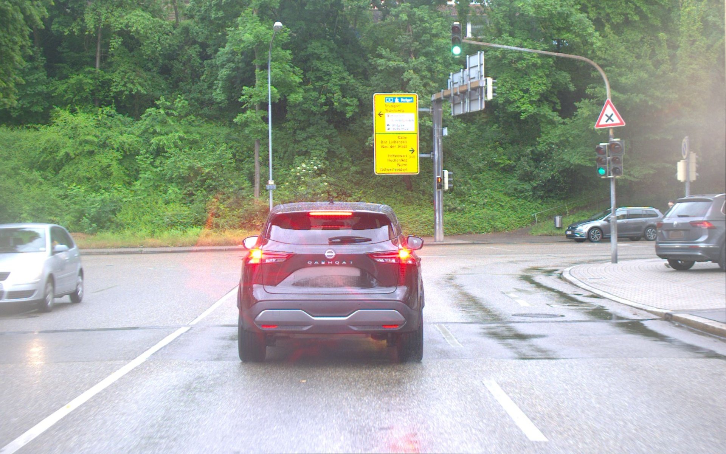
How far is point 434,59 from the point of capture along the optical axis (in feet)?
198

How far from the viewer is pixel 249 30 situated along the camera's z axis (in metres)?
71.8

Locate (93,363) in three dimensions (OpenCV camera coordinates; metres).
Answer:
(-2.73, 1.43, 13.24)

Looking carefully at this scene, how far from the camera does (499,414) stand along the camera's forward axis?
9.61 m

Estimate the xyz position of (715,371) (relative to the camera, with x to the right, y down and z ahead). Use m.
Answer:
(3.38, 1.41, 12.36)

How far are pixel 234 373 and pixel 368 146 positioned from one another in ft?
176

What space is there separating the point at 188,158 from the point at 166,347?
47.0 m

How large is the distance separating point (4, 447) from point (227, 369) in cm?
418

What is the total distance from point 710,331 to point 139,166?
48246 millimetres

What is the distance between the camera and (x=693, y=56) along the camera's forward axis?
63.4 metres

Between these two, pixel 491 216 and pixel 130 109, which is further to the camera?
pixel 130 109

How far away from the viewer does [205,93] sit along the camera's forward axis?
70664 mm

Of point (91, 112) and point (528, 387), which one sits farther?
point (91, 112)

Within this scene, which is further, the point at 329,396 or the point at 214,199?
the point at 214,199

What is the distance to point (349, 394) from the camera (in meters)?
10.8

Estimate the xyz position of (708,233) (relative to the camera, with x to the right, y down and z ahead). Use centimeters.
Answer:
(720, 24, 2686)

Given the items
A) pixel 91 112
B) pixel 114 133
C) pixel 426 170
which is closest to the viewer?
pixel 426 170

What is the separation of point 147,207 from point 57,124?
1261 centimetres

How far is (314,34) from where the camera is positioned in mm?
62884

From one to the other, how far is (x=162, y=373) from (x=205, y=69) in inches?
2458

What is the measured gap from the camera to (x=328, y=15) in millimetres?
61713

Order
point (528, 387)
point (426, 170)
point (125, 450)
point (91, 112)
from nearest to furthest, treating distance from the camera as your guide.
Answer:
1. point (125, 450)
2. point (528, 387)
3. point (426, 170)
4. point (91, 112)

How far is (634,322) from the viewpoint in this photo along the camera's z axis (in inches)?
699
